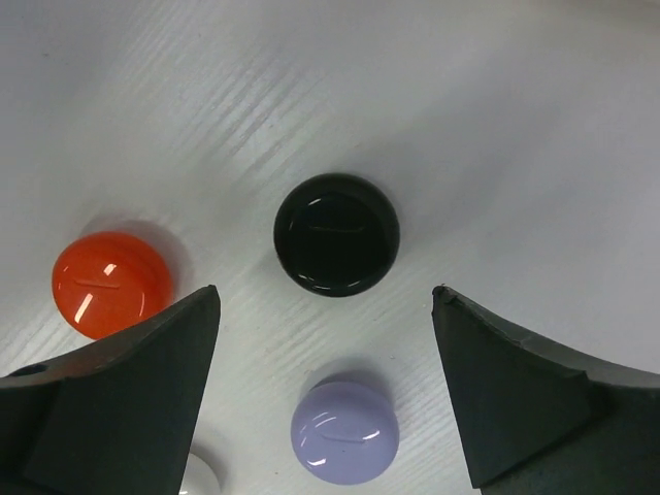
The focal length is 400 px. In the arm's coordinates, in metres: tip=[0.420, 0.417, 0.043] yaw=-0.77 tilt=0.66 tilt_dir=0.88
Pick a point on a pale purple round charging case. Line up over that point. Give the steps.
Pale purple round charging case: at (344, 425)
Where the gripper would land: (326, 288)
Gap right in the picture ≈ 0.009 m
Gap up in the picture ≈ -0.062 m
Picture right, in the arm's axes = (cos(yaw), sin(yaw)) = (cos(-0.77), sin(-0.77)) = (0.718, -0.696)
Picture up, in the arm's axes = (-sin(yaw), cos(yaw)) = (0.696, 0.718)
Move = gap right × picture right + gap up × picture up = 0.009 × (0.718, -0.696) + (-0.062) × (0.696, 0.718) = (-0.037, -0.051) m
Target = tip + move = (0.420, 0.417) + (-0.037, -0.051) = (0.383, 0.366) m
Length of the move = √((-0.037)² + (-0.051)²) = 0.063 m
Already lined up (within 0.02 m)? 0.063 ≥ 0.02, so no
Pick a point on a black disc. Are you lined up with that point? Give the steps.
Black disc: at (335, 224)
Where the gripper would land: (326, 288)
Gap right in the picture ≈ 0.004 m
Gap up in the picture ≈ 0.025 m
Picture right, in the arm's axes = (cos(yaw), sin(yaw)) = (cos(-0.77), sin(-0.77)) = (0.718, -0.696)
Picture up, in the arm's axes = (-sin(yaw), cos(yaw)) = (0.696, 0.718)
Move = gap right × picture right + gap up × picture up = 0.004 × (0.718, -0.696) + 0.025 × (0.696, 0.718) = (0.020, 0.015) m
Target = tip + move = (0.420, 0.417) + (0.020, 0.015) = (0.440, 0.432) m
Length of the move = √(0.020² + 0.015²) = 0.025 m
Lined up (within 0.02 m)? 0.025 ≥ 0.02, so no
